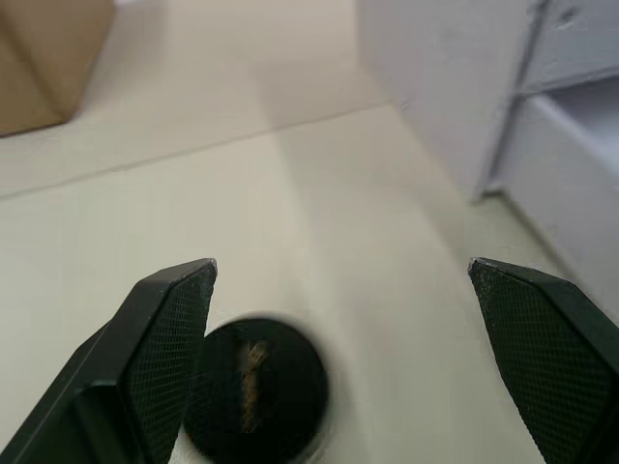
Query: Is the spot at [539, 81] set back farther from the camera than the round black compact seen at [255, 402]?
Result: yep
